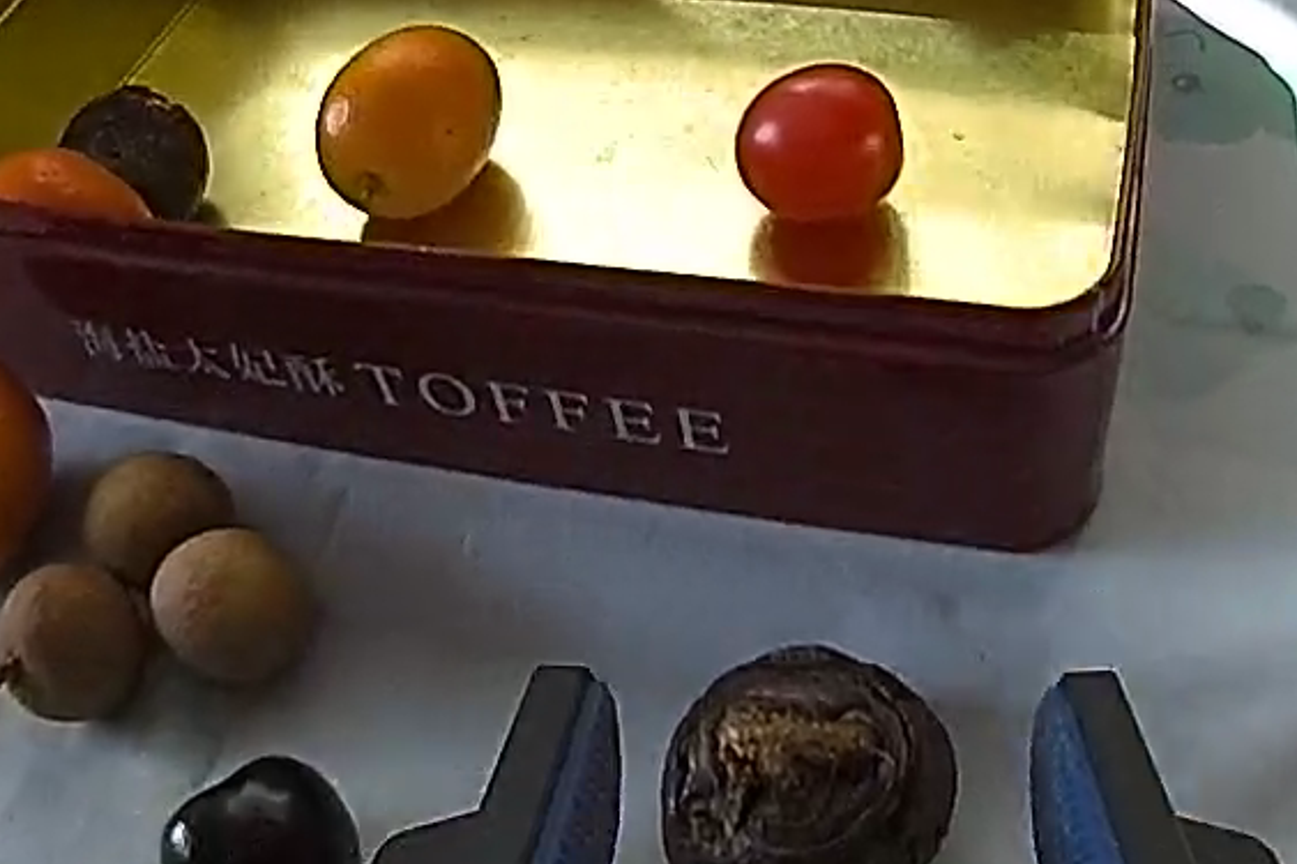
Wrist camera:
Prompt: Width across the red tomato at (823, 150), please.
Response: 2.9 cm

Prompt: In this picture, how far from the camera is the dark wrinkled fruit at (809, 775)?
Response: 16.7 cm

